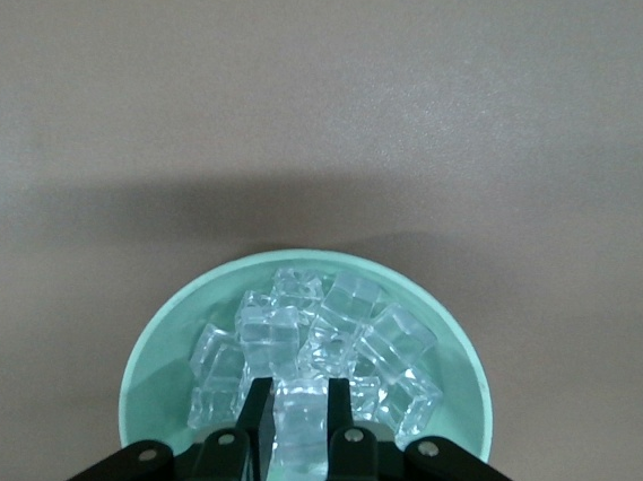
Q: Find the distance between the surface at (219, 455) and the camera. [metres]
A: approximately 0.109 m
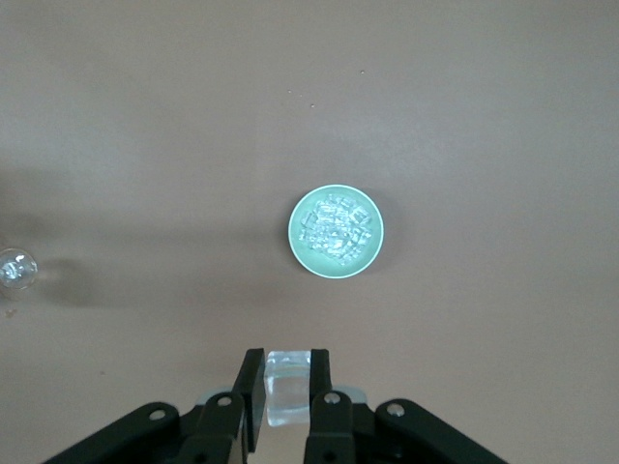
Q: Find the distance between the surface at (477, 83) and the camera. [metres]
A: approximately 0.548 m
